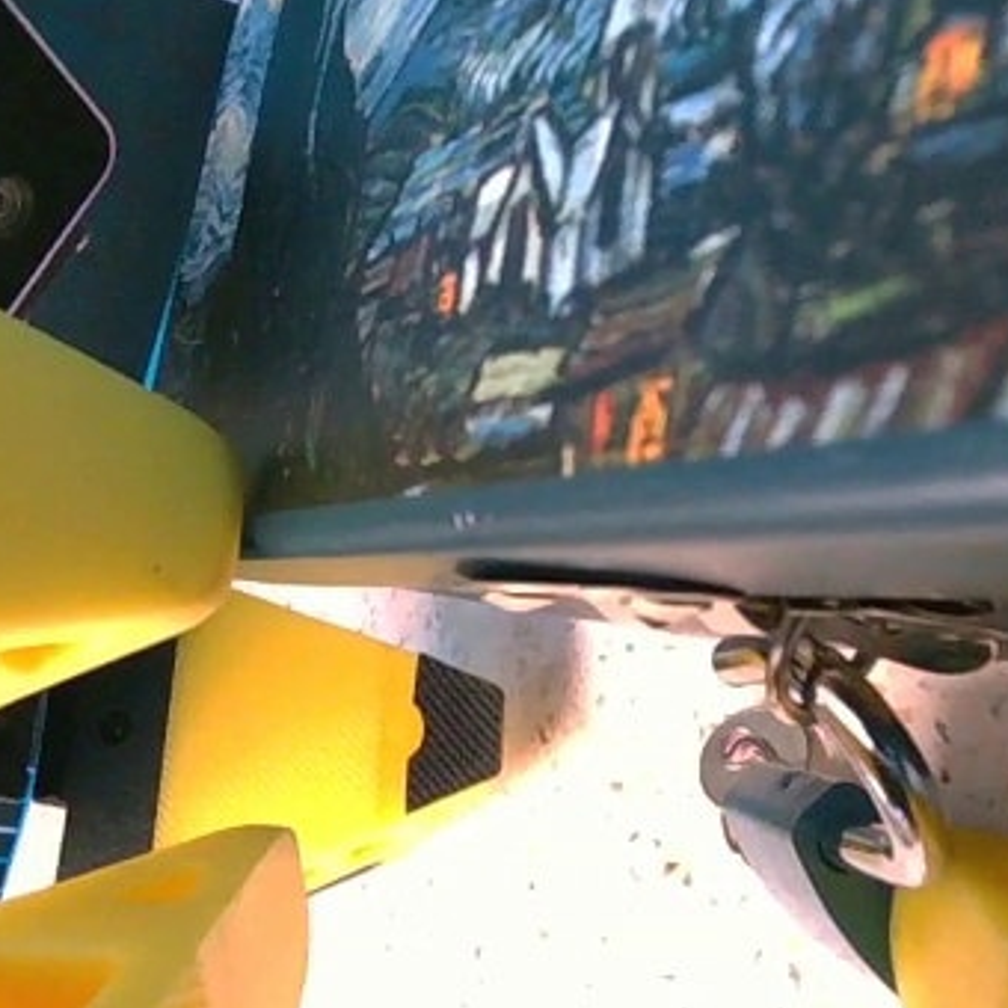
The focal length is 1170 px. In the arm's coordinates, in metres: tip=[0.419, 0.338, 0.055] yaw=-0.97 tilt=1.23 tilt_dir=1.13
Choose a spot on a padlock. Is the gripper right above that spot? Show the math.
Padlock: at (787, 834)
Where the gripper would land: (783, 899)
Error right in the picture ≈ 0.003 m
Error up in the picture ≈ 0.005 m
Picture right, in the arm's axes = (cos(yaw), sin(yaw)) = (cos(-0.97), sin(-0.97)) = (0.565, -0.825)
Picture up, in the arm's axes = (-sin(yaw), cos(yaw)) = (0.825, 0.565)
Move = error right * picture right + error up * picture up = 0.003 * (0.565, -0.825) + 0.005 * (0.825, 0.565) = (0.006, 0.000) m
New position = tip + move = (0.419, 0.338) + (0.006, 0.000) = (0.425, 0.338) m
Length of the move = sqrt(0.006^2 + 0.000^2) = 0.006 m
Lined up (within 0.02 m)? 0.006 < 0.02, so yes
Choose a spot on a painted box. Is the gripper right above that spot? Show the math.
Painted box: at (873, 57)
Where the gripper would land: (783, 899)
Error right in the picture ≈ 0.062 m
Error up in the picture ≈ 0.017 m
Picture right, in the arm's axes = (cos(yaw), sin(yaw)) = (cos(-0.97), sin(-0.97)) = (0.565, -0.825)
Picture up, in the arm's axes = (-sin(yaw), cos(yaw)) = (0.825, 0.565)
Move = error right * picture right + error up * picture up = 0.062 * (0.565, -0.825) + 0.017 * (0.825, 0.565) = (0.049, -0.042) m
New position = tip + move = (0.419, 0.338) + (0.049, -0.042) = (0.468, 0.296) m
Length of the move = sqrt(0.049^2 + (-0.042)^2) = 0.065 m
Lined up (within 0.02 m)? 0.065 >= 0.02, so no
